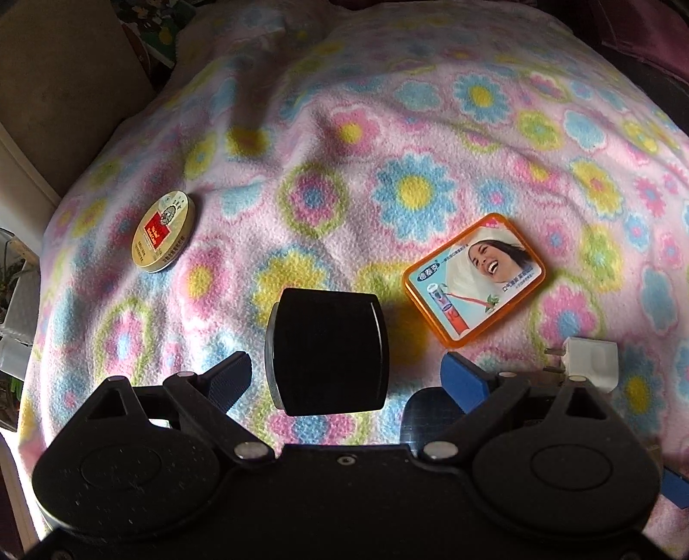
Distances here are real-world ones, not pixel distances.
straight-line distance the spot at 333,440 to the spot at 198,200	8.4 inches
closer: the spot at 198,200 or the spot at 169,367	the spot at 169,367
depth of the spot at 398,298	8.1 inches
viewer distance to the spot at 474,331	6.8 inches
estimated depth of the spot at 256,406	7.0 inches
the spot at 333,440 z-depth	6.6 inches
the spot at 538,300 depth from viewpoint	7.6 inches
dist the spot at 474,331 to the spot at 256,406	5.4 inches
